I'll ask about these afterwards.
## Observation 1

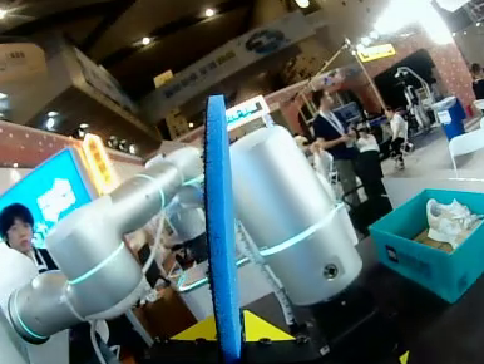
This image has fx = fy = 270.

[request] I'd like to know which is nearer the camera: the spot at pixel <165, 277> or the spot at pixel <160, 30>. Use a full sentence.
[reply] Of the spot at pixel <165, 277> and the spot at pixel <160, 30>, the shallower in depth is the spot at pixel <165, 277>.
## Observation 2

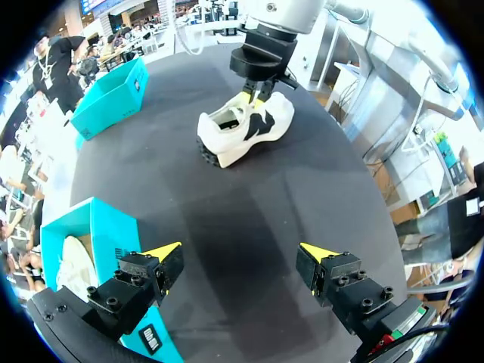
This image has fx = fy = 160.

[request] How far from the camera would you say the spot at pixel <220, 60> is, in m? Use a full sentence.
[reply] The camera is separated from the spot at pixel <220, 60> by 0.64 metres.
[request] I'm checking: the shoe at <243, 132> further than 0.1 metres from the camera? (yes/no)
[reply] yes
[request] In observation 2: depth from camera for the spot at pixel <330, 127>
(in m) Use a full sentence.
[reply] The camera depth at the spot at pixel <330, 127> is 0.43 metres.
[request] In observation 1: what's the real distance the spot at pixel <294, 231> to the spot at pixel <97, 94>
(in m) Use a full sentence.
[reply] The direct distance between the spot at pixel <294, 231> and the spot at pixel <97, 94> works out to 5.85 metres.
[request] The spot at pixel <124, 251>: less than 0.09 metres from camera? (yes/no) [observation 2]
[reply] no
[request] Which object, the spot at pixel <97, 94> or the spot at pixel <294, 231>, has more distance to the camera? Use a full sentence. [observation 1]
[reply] Of the spot at pixel <97, 94> and the spot at pixel <294, 231>, the more remote from the camera is the spot at pixel <97, 94>.
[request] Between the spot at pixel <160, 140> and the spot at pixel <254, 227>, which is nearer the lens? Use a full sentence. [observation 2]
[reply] Of the spot at pixel <254, 227> and the spot at pixel <160, 140>, the one in front from the camera's view is the spot at pixel <254, 227>.
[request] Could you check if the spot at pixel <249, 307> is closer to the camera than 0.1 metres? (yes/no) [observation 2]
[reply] no
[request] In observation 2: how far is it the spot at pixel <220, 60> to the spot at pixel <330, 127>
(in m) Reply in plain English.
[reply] Straight-line distance, the spot at pixel <220, 60> to the spot at pixel <330, 127>: 0.64 metres.
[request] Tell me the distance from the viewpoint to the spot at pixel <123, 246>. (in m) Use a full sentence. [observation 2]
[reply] The distance between the lens and the spot at pixel <123, 246> is 0.22 metres.
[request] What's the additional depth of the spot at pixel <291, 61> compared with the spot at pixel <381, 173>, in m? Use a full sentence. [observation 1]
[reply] How much farther the spot at pixel <291, 61> is than the spot at pixel <381, 173> from the camera: 4.51 metres.
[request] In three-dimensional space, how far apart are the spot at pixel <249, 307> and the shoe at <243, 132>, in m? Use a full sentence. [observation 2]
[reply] The estimated distance from the shoe at <243, 132> to the spot at pixel <249, 307> is 0.35 metres.
